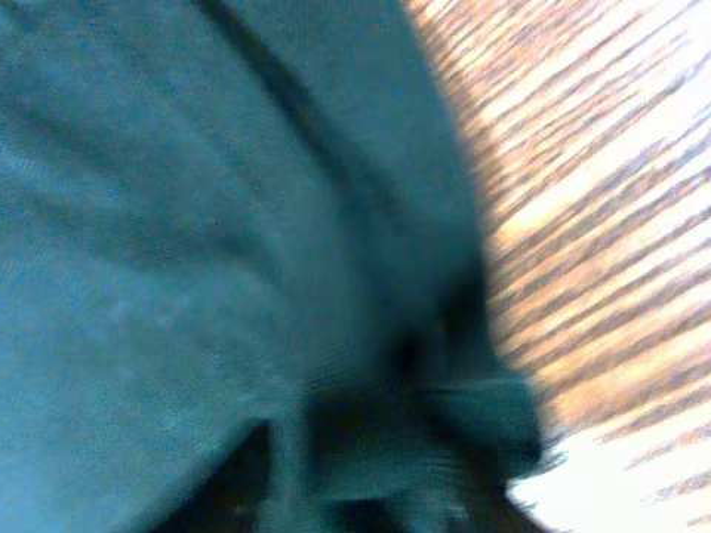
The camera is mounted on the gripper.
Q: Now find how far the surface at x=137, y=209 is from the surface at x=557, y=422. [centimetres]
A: 9.6 centimetres
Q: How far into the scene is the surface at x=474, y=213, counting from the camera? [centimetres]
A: 8.3 centimetres
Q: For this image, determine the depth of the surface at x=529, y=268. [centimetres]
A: 8.3 centimetres
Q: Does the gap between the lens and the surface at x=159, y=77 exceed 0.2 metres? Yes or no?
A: no
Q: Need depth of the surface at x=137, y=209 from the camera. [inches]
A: 4.0 inches
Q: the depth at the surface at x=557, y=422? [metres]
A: 0.091 metres
